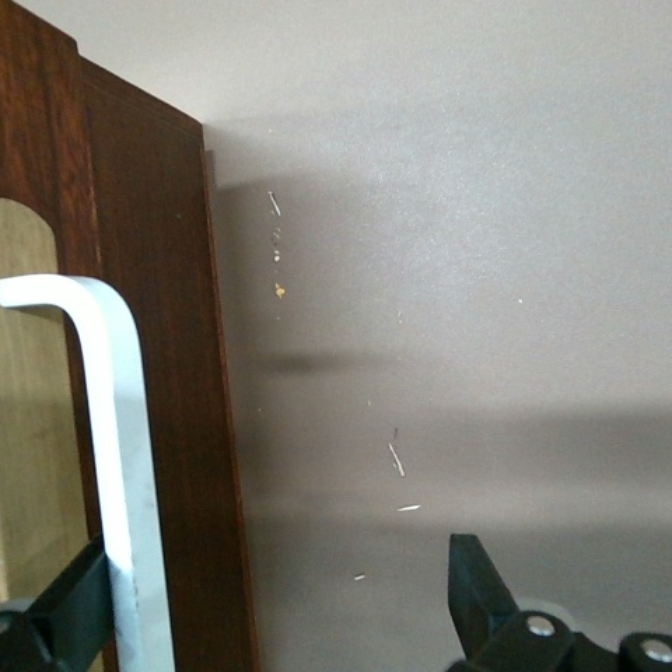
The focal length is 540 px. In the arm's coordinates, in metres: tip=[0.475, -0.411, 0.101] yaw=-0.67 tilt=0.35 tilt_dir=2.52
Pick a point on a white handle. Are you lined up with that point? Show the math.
White handle: pixel (101, 315)
Where the gripper would land: (381, 443)
Error right in the picture ≈ -0.029 m
Error up in the picture ≈ 0.073 m
Picture right, in the arm's axes = (cos(yaw), sin(yaw)) = (cos(-0.67), sin(-0.67)) = (0.784, -0.621)
Picture up, in the arm's axes = (-sin(yaw), cos(yaw)) = (0.621, 0.784)
Move = error right · picture right + error up · picture up = -0.029 · (0.784, -0.621) + 0.073 · (0.621, 0.784) = (0.023, 0.075) m
New position = tip + move = (0.475, -0.411) + (0.023, 0.075) = (0.498, -0.336) m
Length of the move = √(0.023² + 0.075²) = 0.078 m
Lined up (within 0.02 m)? 0.078 ≥ 0.02, so no
